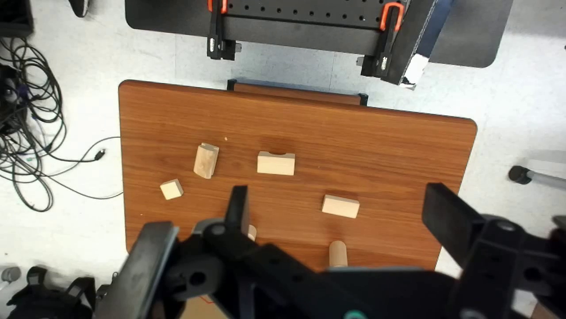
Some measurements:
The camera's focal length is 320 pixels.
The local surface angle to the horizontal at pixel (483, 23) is 2°.
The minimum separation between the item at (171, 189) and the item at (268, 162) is 146 millimeters.
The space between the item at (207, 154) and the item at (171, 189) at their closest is 50 millimeters.
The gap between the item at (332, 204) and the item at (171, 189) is 252 millimeters.
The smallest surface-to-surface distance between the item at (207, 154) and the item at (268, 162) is 69 millimeters.
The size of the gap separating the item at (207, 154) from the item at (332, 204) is 196 millimeters.
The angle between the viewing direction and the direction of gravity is 19°.
